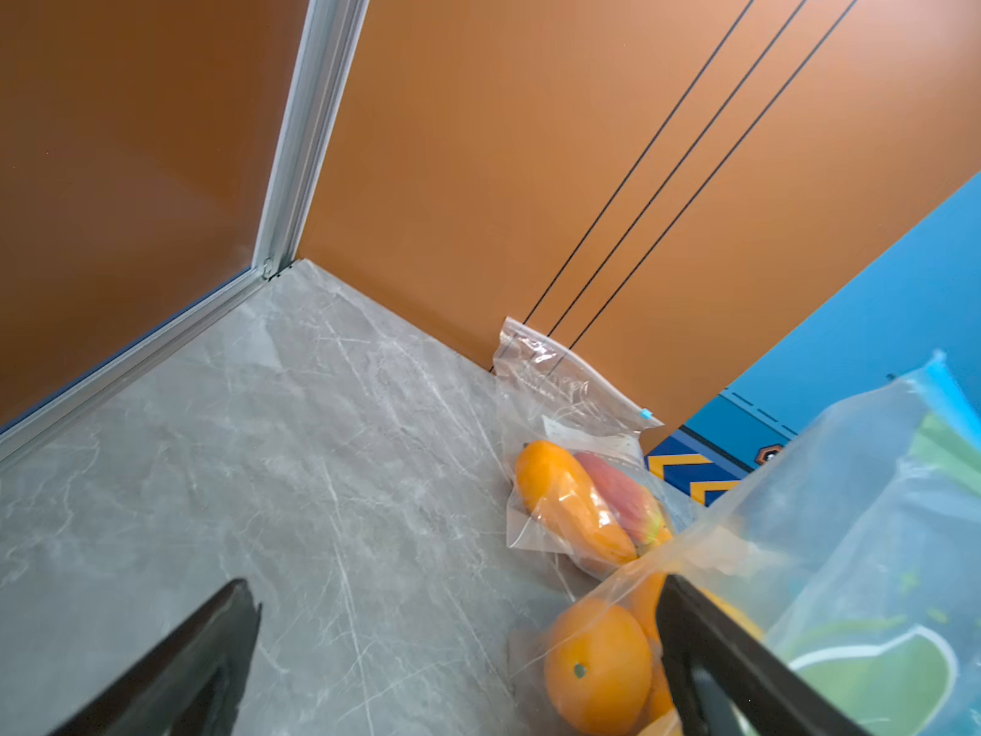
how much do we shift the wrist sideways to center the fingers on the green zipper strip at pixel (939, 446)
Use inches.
right: 7.0 in
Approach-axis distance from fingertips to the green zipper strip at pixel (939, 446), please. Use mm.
62 mm
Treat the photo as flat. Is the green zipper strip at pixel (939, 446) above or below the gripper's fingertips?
above
